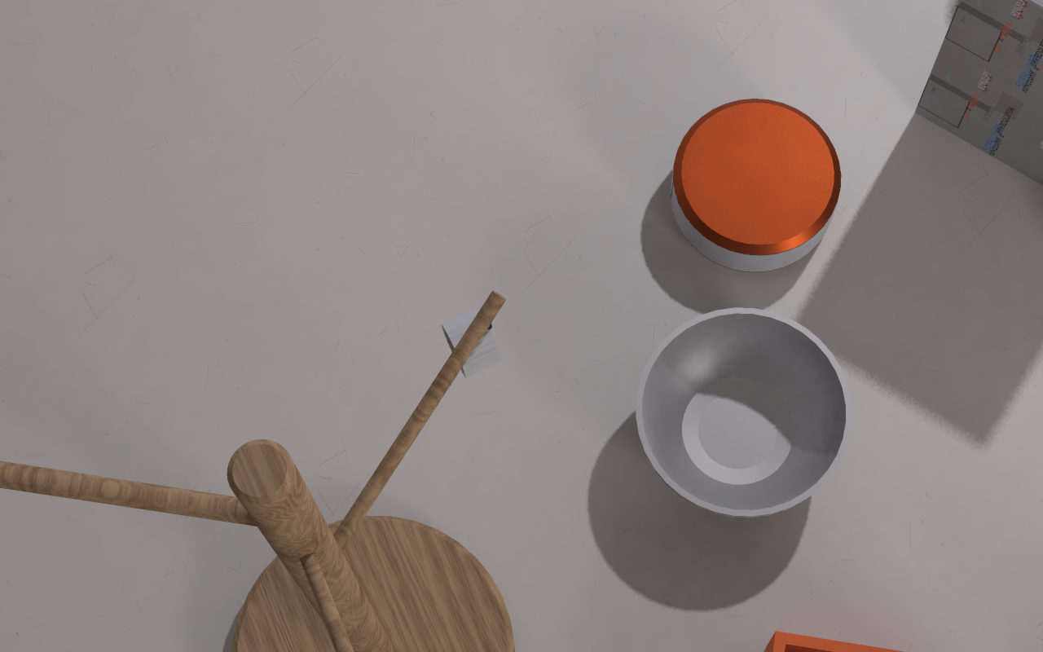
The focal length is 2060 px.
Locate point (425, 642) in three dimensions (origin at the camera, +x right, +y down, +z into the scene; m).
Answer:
(-0.046, 0.153, 0.994)

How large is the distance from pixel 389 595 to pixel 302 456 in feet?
0.29

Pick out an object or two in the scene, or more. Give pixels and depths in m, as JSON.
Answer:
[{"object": "bowl", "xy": [743, 412], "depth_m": 1.035}]

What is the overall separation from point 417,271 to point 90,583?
227 millimetres

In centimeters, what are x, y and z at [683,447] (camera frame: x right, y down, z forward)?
(8.1, 6.0, 102.9)

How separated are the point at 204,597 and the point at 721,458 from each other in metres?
0.27

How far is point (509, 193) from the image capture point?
1077 millimetres

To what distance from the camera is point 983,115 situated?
3.424ft

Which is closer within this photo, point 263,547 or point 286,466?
point 286,466

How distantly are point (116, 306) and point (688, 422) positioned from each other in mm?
300

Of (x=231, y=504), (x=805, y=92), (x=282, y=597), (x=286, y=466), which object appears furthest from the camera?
(x=805, y=92)

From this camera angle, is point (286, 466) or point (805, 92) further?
point (805, 92)

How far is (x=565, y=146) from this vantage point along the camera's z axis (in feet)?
3.56

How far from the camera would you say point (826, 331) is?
1.05 meters

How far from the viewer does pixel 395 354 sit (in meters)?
1.05

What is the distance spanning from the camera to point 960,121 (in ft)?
3.49

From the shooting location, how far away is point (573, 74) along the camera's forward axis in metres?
1.10

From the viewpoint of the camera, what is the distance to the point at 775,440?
3.380 feet
